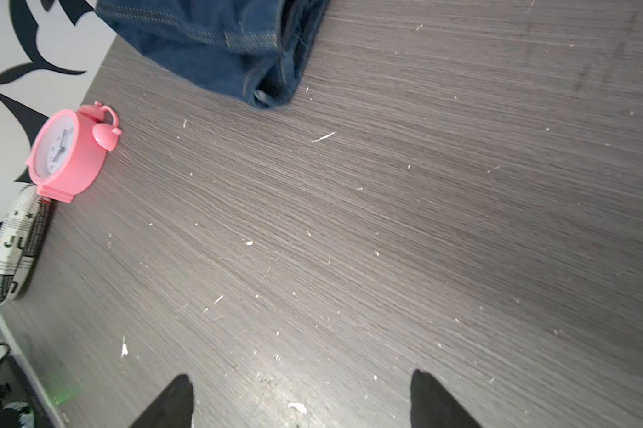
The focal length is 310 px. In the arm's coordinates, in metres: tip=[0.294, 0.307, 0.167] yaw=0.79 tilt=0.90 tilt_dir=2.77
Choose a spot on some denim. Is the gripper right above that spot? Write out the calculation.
Denim: pixel (219, 9)
Spot straight below the gripper: (393, 352)
Gap right in the picture ≈ -0.133 m
Gap up in the picture ≈ 0.305 m
Picture right, in the arm's axes = (cos(yaw), sin(yaw)) = (cos(0.79), sin(0.79)) = (0.704, 0.710)
Picture up, in the arm's axes = (-sin(yaw), cos(yaw)) = (-0.710, 0.704)
Move = gap right × picture right + gap up × picture up = -0.133 × (0.704, 0.710) + 0.305 × (-0.710, 0.704) = (-0.310, 0.120) m
Goal = tip + move = (0.294, 0.307) + (-0.310, 0.120) = (-0.016, 0.427) m
Length of the move = √((-0.310)² + 0.120²) = 0.332 m
Lined up (within 0.02 m)? 0.332 ≥ 0.02, so no
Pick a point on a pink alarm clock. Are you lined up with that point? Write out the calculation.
Pink alarm clock: pixel (76, 137)
Spot straight below the gripper: (393, 352)
Gap right in the picture ≈ -0.364 m
Gap up in the picture ≈ 0.231 m
Picture right, in the arm's axes = (cos(yaw), sin(yaw)) = (cos(0.79), sin(0.79)) = (0.704, 0.710)
Picture up, in the arm's axes = (-sin(yaw), cos(yaw)) = (-0.710, 0.704)
Move = gap right × picture right + gap up × picture up = -0.364 × (0.704, 0.710) + 0.231 × (-0.710, 0.704) = (-0.420, -0.096) m
Goal = tip + move = (0.294, 0.307) + (-0.420, -0.096) = (-0.126, 0.211) m
Length of the move = √((-0.420)² + (-0.096)²) = 0.431 m
Lined up (within 0.02 m)? 0.431 ≥ 0.02, so no
